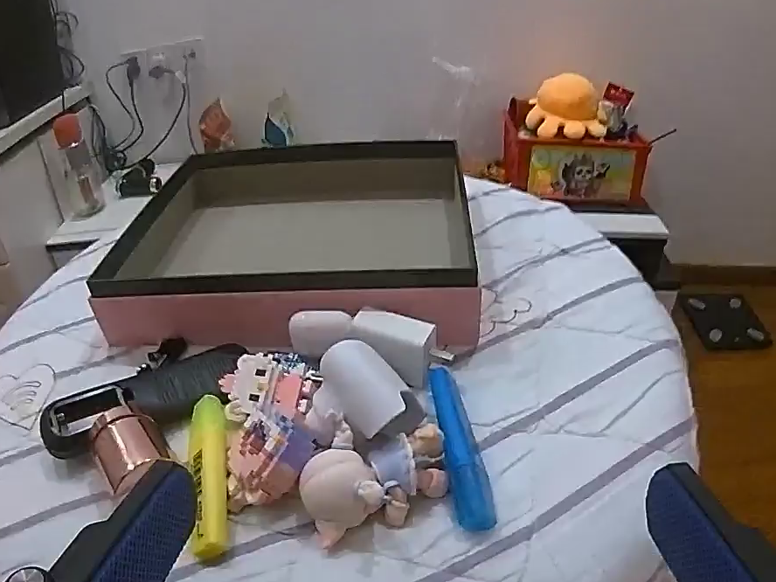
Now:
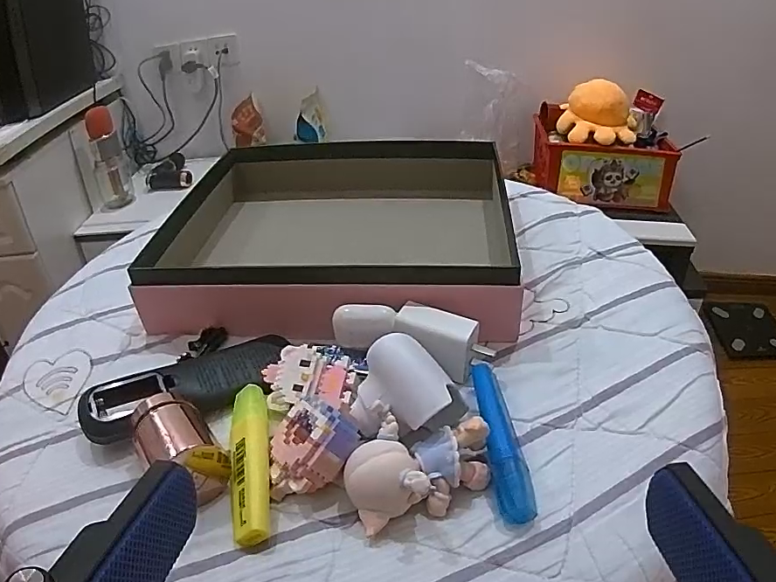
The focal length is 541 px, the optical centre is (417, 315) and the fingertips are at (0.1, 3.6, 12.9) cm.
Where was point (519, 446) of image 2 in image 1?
[477, 452]
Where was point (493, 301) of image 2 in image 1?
[451, 304]
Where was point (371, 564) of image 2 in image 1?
[329, 575]
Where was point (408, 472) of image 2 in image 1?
[362, 482]
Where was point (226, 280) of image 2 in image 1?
[184, 289]
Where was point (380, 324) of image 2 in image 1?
[336, 330]
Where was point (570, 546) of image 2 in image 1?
[531, 553]
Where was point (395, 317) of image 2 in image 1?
[351, 323]
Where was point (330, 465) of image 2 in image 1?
[285, 476]
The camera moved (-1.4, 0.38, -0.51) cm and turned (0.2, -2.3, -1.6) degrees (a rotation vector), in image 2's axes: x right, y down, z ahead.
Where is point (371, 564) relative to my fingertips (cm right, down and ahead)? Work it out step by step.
Same point in image 1: (329, 575)
Lens distortion: too large to triangulate
Estimated depth ≈ 24.1 cm
Right of the camera ≈ -2.2 cm
Down from the camera ≈ 12.0 cm
Offset = (right, down, depth) − fingertips = (-2.2, 12.0, 24.1) − (0.1, 3.6, 12.9) = (-2.3, 8.4, 11.2) cm
Is that point where the fingertips would close? no
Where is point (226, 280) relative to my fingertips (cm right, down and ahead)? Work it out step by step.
Same point in image 1: (184, 289)
Lens distortion: too large to triangulate
Estimated depth ≈ 35.3 cm
Right of the camera ≈ -13.0 cm
Down from the camera ≈ -2.4 cm
Offset = (right, down, depth) − fingertips = (-13.0, -2.4, 35.3) − (0.1, 3.6, 12.9) = (-13.1, -6.0, 22.4) cm
Is that point where the fingertips would close? no
